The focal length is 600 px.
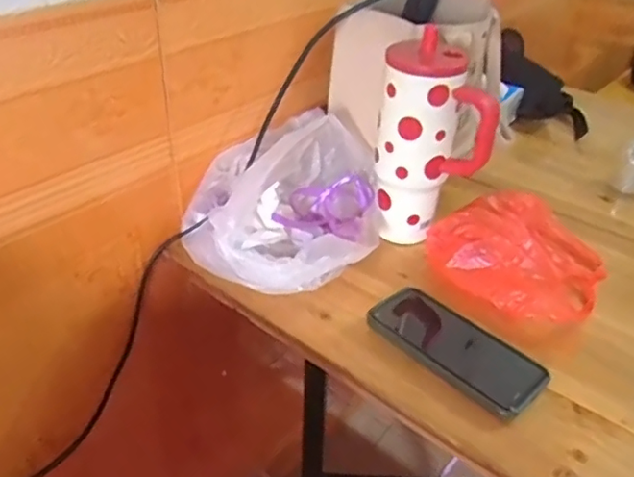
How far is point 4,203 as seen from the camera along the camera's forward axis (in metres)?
0.534

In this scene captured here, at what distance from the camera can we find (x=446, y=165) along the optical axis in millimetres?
642

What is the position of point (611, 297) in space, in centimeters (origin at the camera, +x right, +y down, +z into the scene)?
(31.8, 6.4, 64.6)

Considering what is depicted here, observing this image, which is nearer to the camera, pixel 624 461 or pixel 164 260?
pixel 624 461

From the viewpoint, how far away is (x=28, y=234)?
56.9 cm

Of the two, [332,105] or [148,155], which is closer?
[148,155]

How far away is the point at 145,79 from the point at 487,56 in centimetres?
47.0

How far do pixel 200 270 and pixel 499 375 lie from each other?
343 mm

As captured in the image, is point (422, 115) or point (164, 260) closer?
point (422, 115)

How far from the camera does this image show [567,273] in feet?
2.102

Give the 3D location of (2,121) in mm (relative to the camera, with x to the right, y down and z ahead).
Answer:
(-263, -97, 499)

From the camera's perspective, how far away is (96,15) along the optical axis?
526mm

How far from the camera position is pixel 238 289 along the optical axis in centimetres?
63.0

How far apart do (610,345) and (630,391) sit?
5.3 centimetres

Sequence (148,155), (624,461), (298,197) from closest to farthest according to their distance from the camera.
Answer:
(624,461) → (148,155) → (298,197)

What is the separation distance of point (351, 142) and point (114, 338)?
1.212ft

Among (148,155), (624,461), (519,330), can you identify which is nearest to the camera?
(624,461)

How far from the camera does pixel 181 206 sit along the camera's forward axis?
27.42 inches

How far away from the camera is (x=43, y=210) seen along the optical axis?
0.572 metres

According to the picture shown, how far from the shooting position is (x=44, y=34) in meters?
0.497

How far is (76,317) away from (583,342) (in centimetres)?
52.3

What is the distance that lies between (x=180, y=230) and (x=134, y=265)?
2.59 inches

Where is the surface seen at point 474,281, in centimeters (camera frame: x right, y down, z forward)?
(16.2, 4.4, 61.6)
